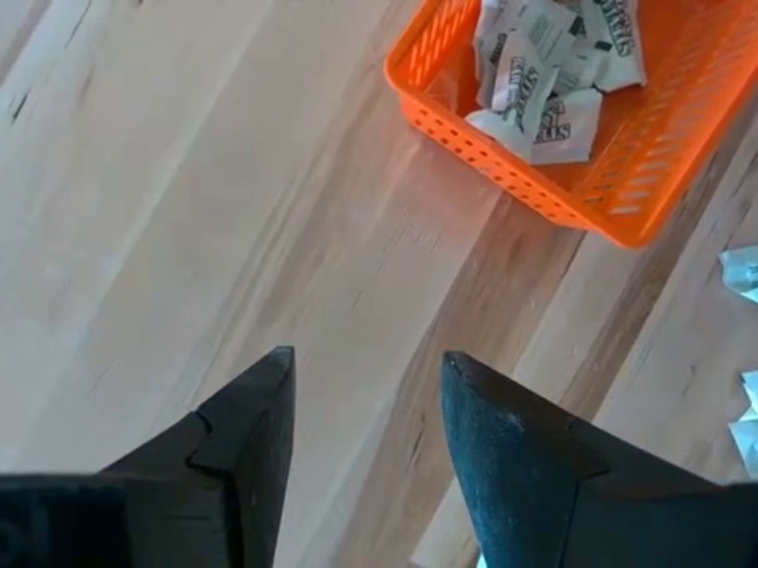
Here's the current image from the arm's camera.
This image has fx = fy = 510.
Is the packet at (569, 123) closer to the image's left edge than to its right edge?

No.

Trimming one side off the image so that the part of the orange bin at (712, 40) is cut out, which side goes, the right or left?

Right.

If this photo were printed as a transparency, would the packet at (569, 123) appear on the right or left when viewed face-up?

Right.

